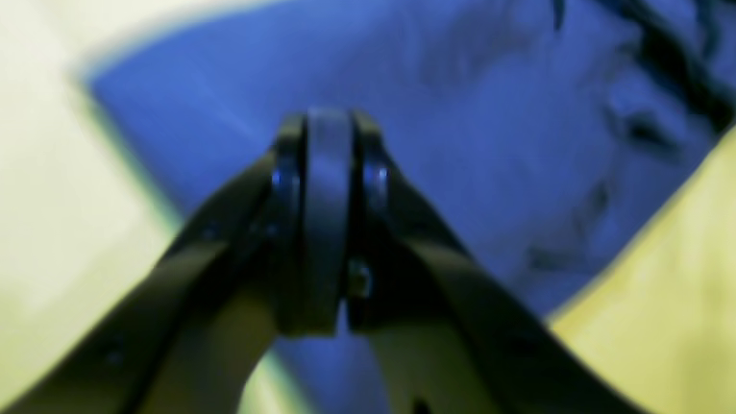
need distance the point at (508,324) to the point at (11,230)
Measure in cm.
13.0
Compared with the point at (508,324), is the point at (61,129) closer to the camera? (yes/no)
no
Report the depth value at the point at (334,388). Measure in cm.
15.9
Along the viewing direction, how far away is the point at (11,230), in cm?
13.2
